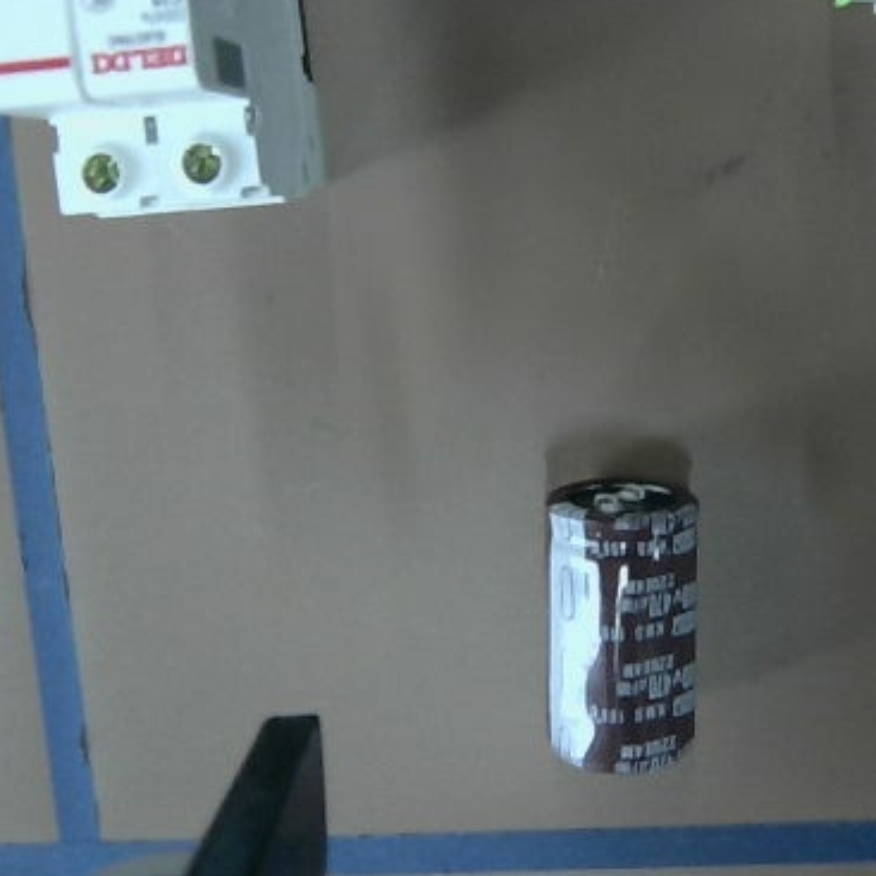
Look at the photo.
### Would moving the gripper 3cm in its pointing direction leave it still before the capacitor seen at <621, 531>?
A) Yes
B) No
A

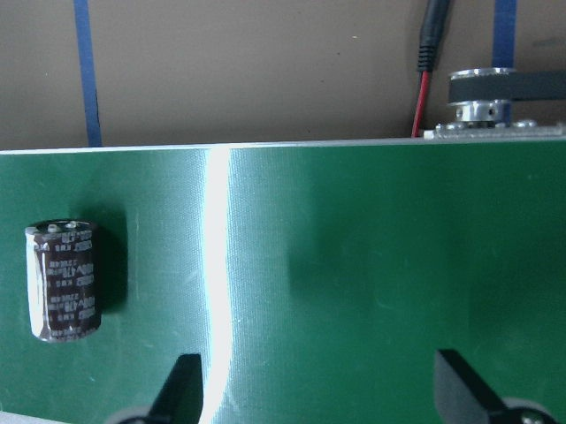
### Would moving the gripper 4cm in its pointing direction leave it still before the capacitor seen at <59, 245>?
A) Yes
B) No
B

